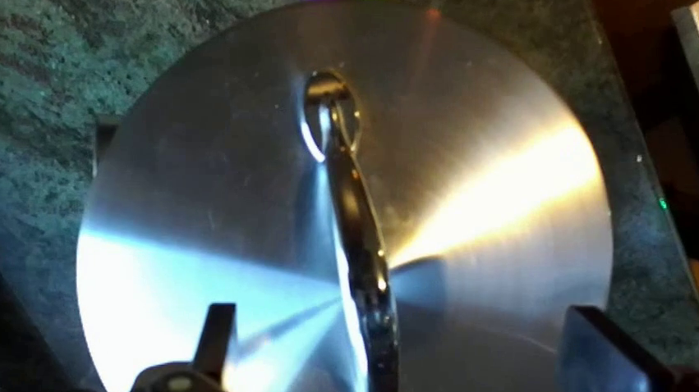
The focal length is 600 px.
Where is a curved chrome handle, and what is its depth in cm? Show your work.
Position in the image: (330, 109)
Edges: (340, 265), (385, 257)
Apparent size = √((385 - 340)² + (265 - 257)²) = 46 px
Actual size ≈ 1.3 cm
Distance from the camera = focal length × actual size / apparent size = 600 × 1.3 / 46 = 17.0 cm
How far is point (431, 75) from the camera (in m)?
0.192
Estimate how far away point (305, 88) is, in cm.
18.9
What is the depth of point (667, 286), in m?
0.572
